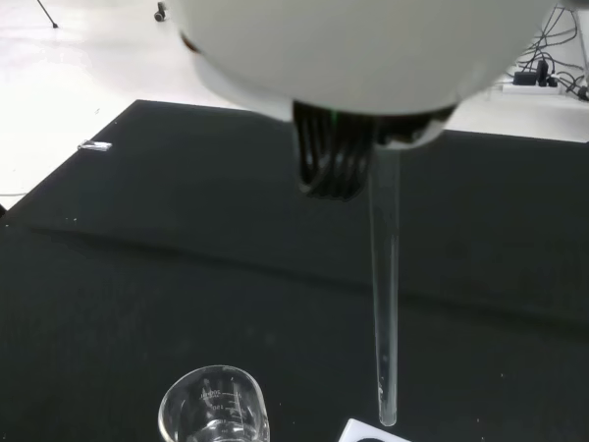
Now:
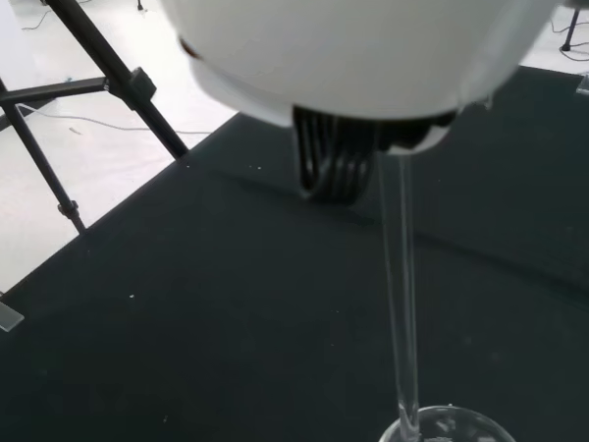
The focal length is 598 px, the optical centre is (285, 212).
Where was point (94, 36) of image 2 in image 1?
out of view
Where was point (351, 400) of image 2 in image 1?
[160, 391]
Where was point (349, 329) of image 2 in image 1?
[158, 339]
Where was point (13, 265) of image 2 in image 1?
out of view
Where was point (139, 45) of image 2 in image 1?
out of view
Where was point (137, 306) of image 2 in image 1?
out of view
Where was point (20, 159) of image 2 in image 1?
out of view
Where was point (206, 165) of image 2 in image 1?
[25, 222]
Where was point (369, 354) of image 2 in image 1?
[174, 354]
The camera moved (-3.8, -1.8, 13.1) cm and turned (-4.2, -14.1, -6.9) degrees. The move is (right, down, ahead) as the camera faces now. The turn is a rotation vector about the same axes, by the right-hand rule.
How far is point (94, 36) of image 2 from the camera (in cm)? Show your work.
In image 1: out of view, so can't triangulate
Depth by eye ≈ 61.6 cm
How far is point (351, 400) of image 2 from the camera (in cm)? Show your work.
In image 1: (160, 391)
Lens distortion: small
Corrected for the turn = (160, 391) rotated by (4.2, 14.1, 6.9) degrees = (292, 334)
Disparity in y = 334 − 400 = -66 px
Pixels from centre = 334 − 212 = 122 px
Depth = (focal length × move down − pixels from centre × move ahead) ÷ disparity = (598 × (-1.8) − 122 × 13.1) ÷ (-66) = (-1076.4 − 1598.2) ÷ (-66) = -2674.6 ÷ (-66) = 40.5 cm
